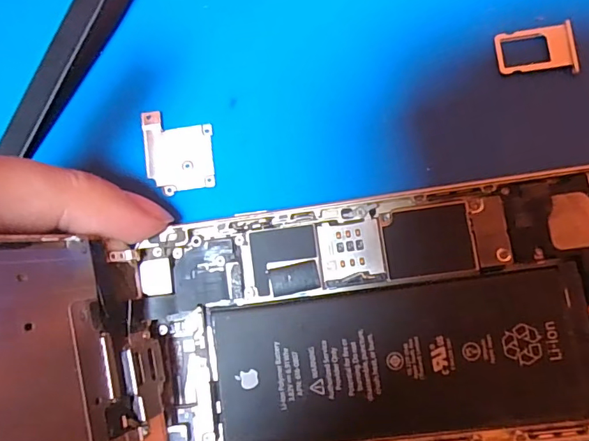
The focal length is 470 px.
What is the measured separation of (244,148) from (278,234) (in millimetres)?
28

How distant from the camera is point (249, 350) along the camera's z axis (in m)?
0.124

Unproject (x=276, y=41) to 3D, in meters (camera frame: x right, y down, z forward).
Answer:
(-0.005, -0.053, 0.139)

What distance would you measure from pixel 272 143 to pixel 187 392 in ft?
0.239

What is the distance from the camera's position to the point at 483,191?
0.123m

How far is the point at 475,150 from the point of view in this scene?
12.9 centimetres

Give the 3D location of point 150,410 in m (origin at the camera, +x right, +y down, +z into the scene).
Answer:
(-0.035, 0.046, 0.114)

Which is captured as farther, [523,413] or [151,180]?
[151,180]

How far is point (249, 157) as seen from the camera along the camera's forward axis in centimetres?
13.6

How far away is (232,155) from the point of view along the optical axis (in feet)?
0.447

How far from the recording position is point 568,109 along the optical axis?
12.8cm

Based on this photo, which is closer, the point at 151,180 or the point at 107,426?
the point at 107,426

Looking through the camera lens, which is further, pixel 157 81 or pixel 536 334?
pixel 157 81

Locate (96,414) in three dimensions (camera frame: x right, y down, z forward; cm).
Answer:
(-4.3, 4.2, 10.3)

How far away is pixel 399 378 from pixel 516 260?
0.138 feet

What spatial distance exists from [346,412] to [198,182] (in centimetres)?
7.3

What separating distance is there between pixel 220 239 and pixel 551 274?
3.38 inches

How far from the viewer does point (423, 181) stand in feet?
0.421

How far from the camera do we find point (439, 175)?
129 millimetres

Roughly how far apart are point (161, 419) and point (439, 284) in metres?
0.079

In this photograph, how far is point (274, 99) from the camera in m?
0.138
